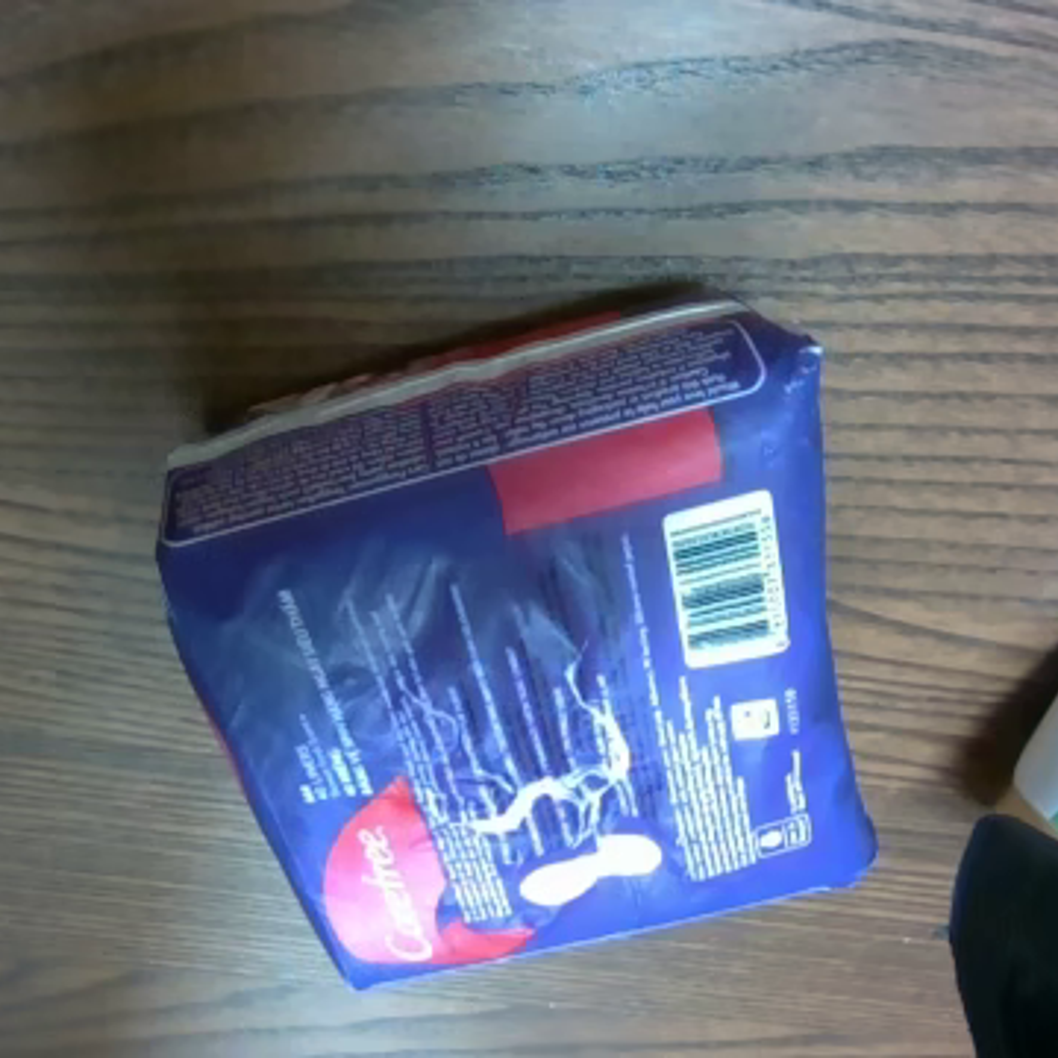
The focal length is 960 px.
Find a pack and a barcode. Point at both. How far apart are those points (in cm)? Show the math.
Pack: pixel (495, 545), depth ≈ 16.1 cm
Barcode: pixel (721, 533), depth ≈ 16.2 cm
Offset across the image ≈ 3.8 cm
Depth offset = 16.2 - 16.1 = 0.1 cm
Straight-line distance = √(offset across the image² + depth offset²) = √(3.8² + 0.1²) = 3.8 cm
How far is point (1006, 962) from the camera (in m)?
0.081
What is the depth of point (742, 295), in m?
0.201
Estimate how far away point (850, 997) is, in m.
0.305
